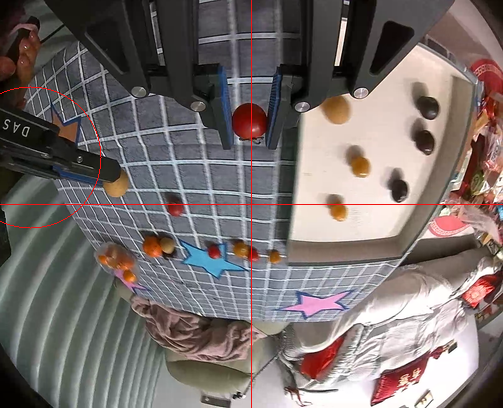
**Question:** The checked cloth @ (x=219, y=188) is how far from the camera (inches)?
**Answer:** That's 9.1 inches.

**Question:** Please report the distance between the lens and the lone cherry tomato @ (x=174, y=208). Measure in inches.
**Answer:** It's roughly 9.5 inches from the lens.

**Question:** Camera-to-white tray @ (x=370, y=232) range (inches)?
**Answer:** Maybe 9.7 inches.

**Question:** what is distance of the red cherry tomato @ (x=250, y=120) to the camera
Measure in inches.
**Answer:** Depth: 4.1 inches.

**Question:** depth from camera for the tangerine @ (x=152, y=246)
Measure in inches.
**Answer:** Depth: 11.5 inches.

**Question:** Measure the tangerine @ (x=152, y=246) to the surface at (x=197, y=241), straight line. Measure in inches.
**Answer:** Close to 3.3 inches.

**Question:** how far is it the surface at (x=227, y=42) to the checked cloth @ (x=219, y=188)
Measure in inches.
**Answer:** Straight line: 6.4 inches.

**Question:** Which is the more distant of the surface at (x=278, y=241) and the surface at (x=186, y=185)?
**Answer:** the surface at (x=278, y=241)

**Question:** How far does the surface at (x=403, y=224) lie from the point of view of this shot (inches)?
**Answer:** Close to 9.2 inches.

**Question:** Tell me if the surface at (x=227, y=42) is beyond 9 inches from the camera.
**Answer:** no

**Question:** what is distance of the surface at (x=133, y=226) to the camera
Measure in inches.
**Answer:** Depth: 12.0 inches.

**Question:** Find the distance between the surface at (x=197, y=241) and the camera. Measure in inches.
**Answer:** About 11.9 inches.

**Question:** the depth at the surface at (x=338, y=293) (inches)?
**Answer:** Depth: 15.3 inches.

